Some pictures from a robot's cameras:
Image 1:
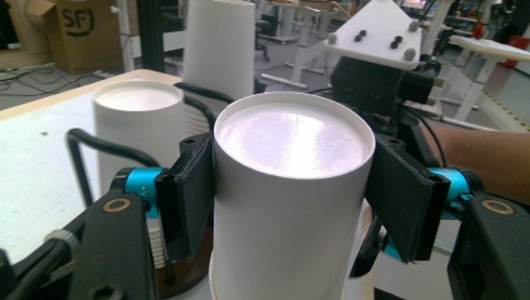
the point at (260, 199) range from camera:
8.2 cm
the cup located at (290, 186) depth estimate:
7.8 cm
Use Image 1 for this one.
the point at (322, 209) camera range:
8.2 cm
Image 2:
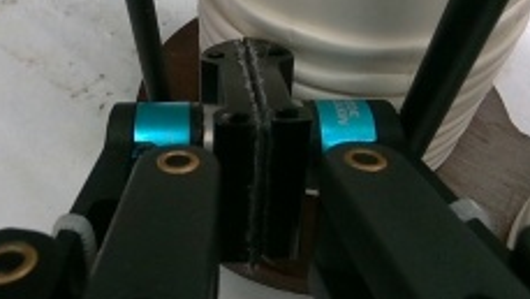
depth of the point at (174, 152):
7.2 cm
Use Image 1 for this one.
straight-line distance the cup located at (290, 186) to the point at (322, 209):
1.3 cm
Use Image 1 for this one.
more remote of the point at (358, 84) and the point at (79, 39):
the point at (79, 39)
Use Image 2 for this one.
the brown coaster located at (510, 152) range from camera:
15.5 cm
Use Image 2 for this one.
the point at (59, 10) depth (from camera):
18.5 cm
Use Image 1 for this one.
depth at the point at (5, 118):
38.6 cm
